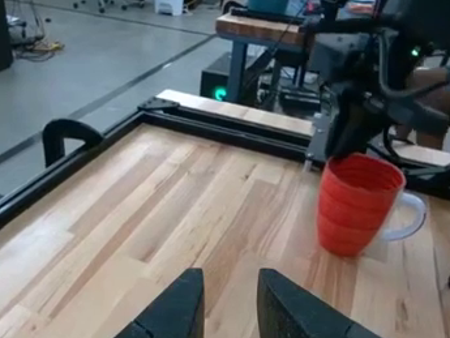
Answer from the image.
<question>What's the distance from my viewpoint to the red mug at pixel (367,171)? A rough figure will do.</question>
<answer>50 centimeters</answer>
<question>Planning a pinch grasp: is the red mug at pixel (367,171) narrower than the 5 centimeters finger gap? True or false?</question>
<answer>false</answer>
